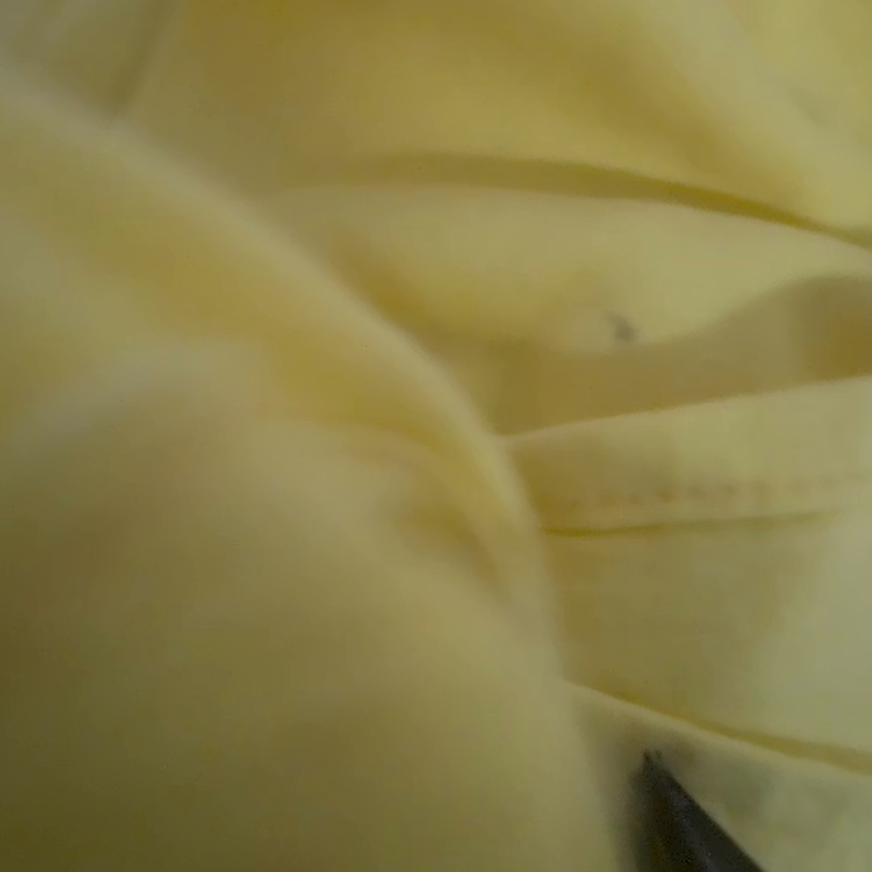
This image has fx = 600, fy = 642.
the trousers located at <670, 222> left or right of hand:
right
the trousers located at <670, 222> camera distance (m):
0.087
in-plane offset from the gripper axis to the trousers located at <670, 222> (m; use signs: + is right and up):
[0.037, 0.079]
